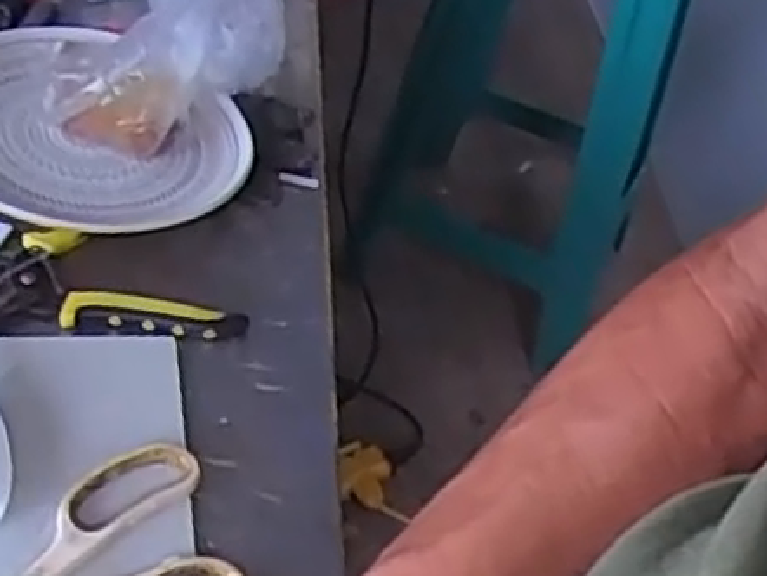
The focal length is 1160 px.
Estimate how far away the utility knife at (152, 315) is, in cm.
64.7
